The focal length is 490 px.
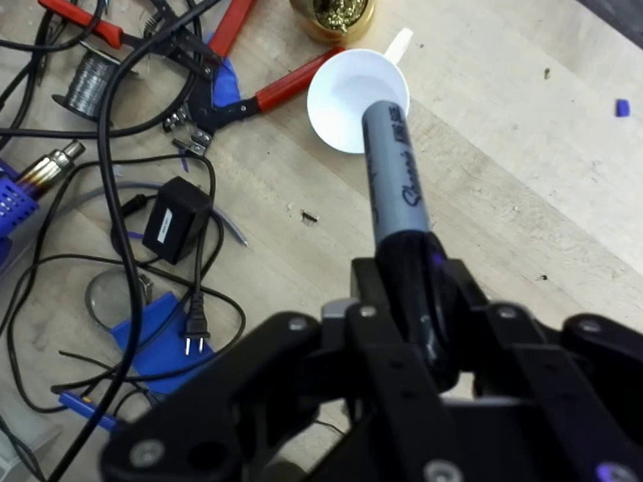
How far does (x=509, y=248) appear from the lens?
42.4cm

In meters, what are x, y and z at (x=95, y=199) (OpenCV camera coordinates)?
(-0.219, -0.041, 0.477)

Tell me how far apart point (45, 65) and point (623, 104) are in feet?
1.68

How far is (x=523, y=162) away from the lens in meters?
0.41

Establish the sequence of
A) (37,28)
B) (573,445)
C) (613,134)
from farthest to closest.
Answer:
(37,28)
(613,134)
(573,445)

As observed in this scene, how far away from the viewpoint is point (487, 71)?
1.343ft

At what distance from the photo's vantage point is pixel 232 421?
8.9cm

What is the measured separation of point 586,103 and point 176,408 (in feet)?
1.38

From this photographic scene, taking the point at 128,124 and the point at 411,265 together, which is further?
the point at 128,124

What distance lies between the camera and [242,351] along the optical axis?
108 mm

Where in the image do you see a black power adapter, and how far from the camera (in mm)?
(187, 213), 410 mm

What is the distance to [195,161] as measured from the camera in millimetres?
456

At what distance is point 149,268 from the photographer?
1.540 feet

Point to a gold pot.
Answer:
(321, 32)

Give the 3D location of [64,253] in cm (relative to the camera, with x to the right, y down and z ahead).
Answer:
(-25.5, 1.2, 48.8)

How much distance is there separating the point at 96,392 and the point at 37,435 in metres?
0.09

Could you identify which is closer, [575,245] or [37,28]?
[575,245]

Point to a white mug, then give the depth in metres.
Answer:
[335, 94], 0.359 metres

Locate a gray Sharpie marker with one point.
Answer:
(396,171)

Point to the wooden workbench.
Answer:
[525, 221]

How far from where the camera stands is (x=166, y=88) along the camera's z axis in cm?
45.2

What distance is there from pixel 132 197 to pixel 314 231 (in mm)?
177
